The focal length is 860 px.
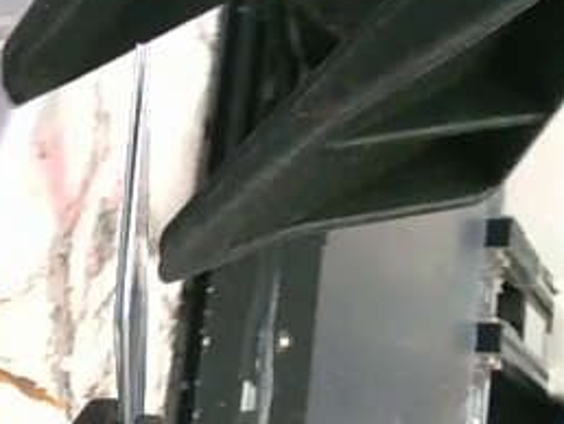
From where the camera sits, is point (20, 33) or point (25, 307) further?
point (25, 307)

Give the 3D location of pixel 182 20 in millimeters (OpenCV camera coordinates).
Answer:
(-23, -43, 201)

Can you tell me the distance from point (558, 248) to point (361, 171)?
2305 millimetres

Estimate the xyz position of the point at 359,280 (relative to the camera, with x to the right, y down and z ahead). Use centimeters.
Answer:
(5.2, 4.8, 60.5)

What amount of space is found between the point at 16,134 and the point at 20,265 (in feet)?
0.234

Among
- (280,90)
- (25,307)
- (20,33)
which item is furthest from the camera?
(280,90)

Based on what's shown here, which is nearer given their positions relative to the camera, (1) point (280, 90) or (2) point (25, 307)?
(2) point (25, 307)

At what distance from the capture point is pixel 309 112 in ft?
0.492

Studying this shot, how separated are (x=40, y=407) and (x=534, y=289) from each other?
83.5cm

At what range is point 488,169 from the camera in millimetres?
193

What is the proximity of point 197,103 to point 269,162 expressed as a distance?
280mm

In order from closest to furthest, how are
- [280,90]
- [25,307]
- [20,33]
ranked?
[20,33]
[25,307]
[280,90]

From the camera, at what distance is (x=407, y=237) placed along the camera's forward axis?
0.699m

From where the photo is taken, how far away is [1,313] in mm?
294

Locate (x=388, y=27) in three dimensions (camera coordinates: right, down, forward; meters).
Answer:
(0.017, -0.029, 0.148)

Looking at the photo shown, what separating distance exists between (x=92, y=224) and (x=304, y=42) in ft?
0.637

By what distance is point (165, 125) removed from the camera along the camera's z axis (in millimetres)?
398

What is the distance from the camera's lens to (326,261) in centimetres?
55.4

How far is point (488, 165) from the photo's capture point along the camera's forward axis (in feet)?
0.632

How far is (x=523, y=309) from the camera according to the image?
103.0cm

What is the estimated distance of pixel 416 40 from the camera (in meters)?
0.147

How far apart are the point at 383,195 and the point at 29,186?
171mm
